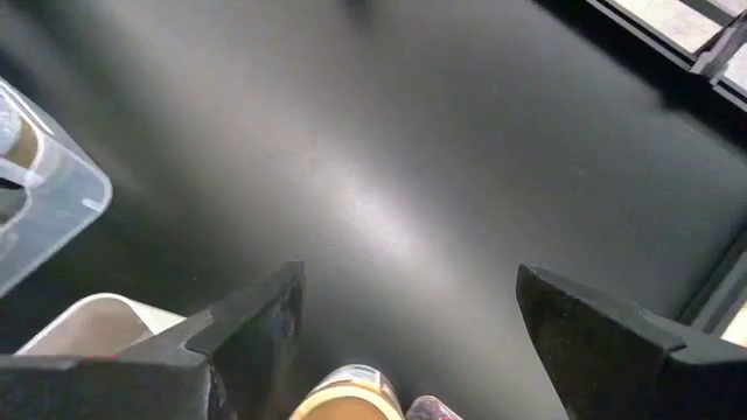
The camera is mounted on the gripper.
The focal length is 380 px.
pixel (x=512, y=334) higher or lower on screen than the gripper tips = lower
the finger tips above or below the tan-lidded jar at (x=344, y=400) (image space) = above
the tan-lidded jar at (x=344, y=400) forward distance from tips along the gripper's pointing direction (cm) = 3
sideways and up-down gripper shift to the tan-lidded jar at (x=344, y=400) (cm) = left 3, then down 8
